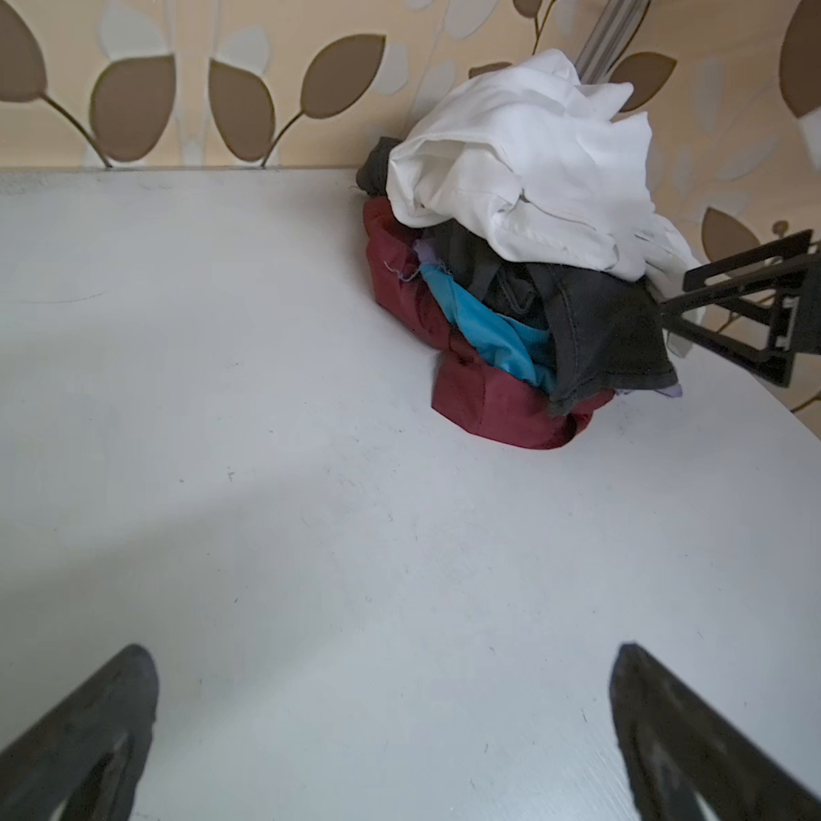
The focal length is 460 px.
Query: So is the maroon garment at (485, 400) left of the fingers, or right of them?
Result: right
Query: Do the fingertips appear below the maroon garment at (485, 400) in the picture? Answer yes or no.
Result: yes
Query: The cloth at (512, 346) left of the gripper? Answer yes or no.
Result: no
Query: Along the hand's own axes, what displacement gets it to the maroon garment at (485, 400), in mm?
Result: 84 mm right, 72 mm down, 269 mm forward
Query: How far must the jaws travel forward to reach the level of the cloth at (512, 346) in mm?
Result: 299 mm
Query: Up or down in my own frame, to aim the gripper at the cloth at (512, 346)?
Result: down
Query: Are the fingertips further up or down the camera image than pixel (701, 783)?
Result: up
